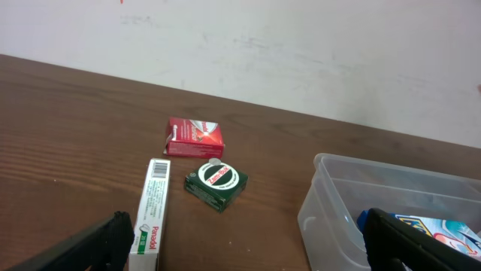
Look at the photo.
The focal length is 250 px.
Q1. Which is it in the photo: is the red box at (x=194, y=136) up or down from the dark green box at (x=216, y=183)?
A1. up

Q2. is the dark green box at (x=216, y=183) narrow enough for a gripper opening of 0.04 m?
A2. No.

Q3. I'm curious, is the red box at (x=194, y=136) narrower than 0.051 m?
A3. No.

